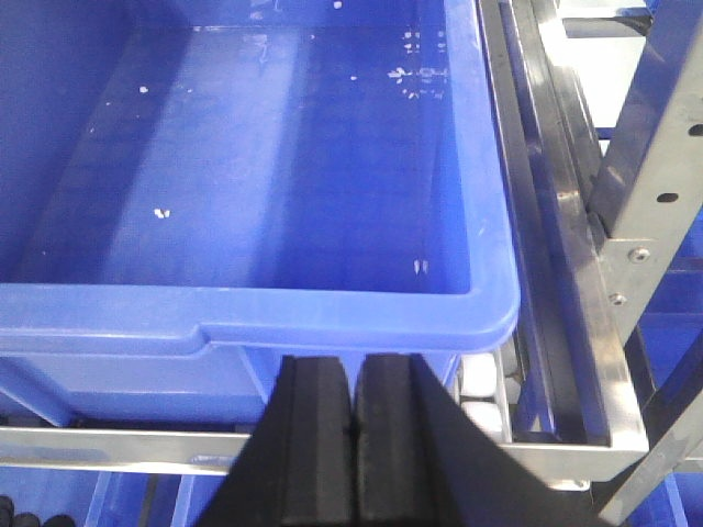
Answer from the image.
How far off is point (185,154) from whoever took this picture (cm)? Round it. Somewhere near 49 centimetres.
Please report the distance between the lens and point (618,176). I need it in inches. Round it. 14 inches.
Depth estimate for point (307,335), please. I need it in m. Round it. Point (307,335) sits about 0.20 metres away.
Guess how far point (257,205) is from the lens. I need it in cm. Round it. Point (257,205) sits about 45 centimetres away.
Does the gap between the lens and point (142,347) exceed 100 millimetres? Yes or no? Yes.
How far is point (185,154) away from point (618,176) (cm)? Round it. They're about 35 centimetres apart.
